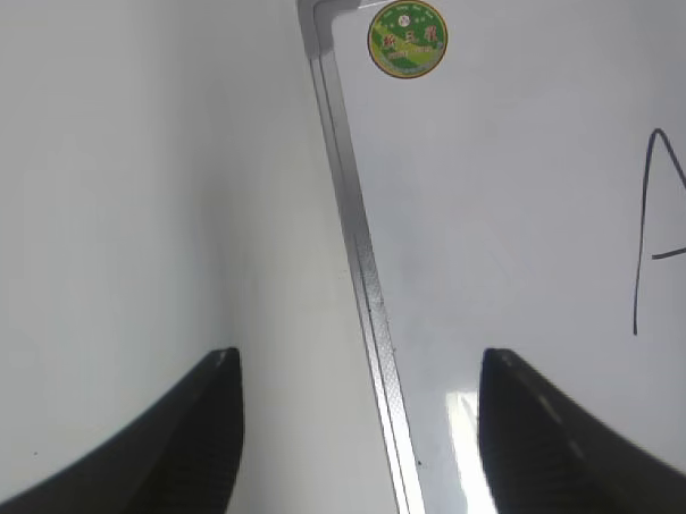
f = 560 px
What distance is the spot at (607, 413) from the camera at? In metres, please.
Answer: 0.373 m
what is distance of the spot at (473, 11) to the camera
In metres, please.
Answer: 0.385 m
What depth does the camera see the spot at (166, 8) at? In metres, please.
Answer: 0.397 m
